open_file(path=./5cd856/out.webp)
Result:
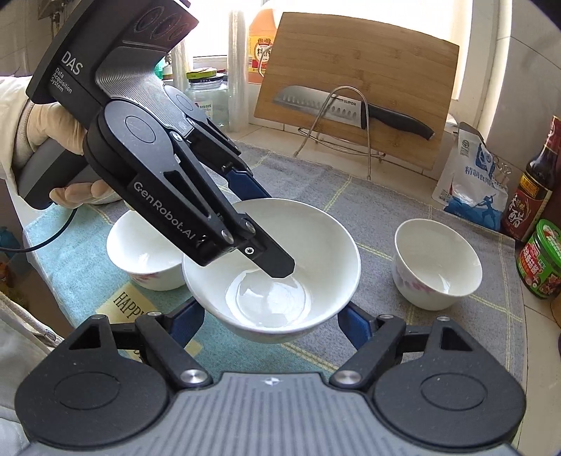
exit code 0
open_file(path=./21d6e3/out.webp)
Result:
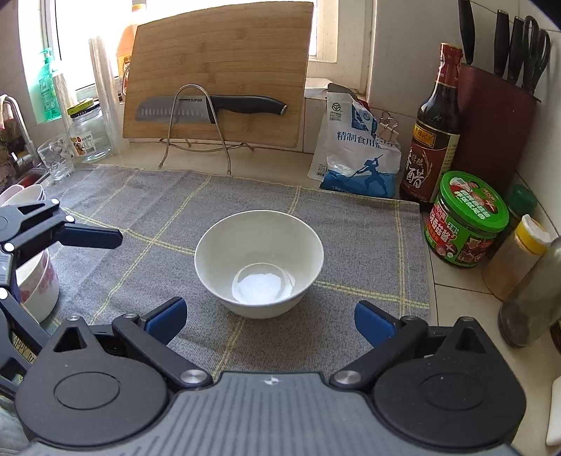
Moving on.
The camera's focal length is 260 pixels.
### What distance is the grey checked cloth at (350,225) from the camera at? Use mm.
321

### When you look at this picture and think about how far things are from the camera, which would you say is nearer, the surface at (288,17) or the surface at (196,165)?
surface at (288,17)

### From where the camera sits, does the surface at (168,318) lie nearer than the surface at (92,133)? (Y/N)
Y

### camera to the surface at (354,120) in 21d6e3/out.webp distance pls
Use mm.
349

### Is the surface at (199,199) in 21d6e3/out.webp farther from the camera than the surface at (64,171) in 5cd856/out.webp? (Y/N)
Y

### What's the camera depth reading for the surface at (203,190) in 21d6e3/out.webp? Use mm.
385

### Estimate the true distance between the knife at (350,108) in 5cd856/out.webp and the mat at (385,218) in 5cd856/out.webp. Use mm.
200

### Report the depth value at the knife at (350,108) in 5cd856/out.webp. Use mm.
394

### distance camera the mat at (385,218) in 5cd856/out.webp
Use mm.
350

